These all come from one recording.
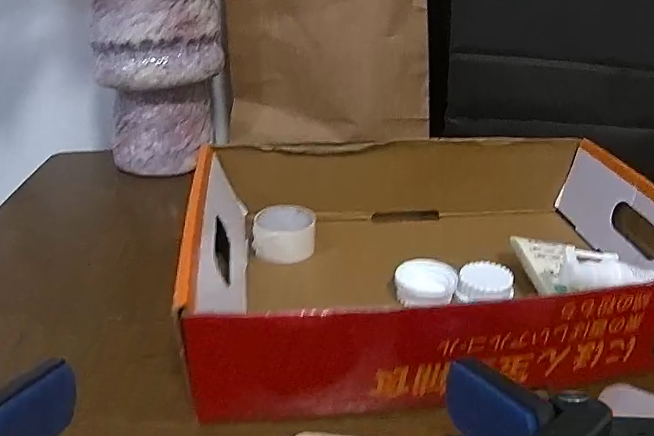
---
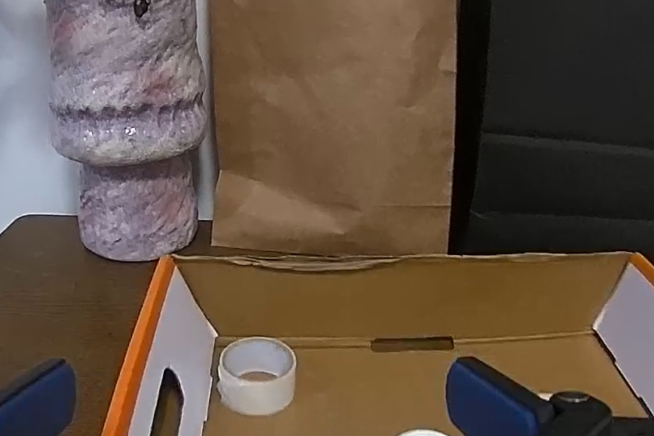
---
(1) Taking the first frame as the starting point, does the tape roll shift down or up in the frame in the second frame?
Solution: down
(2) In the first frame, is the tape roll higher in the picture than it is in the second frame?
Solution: yes
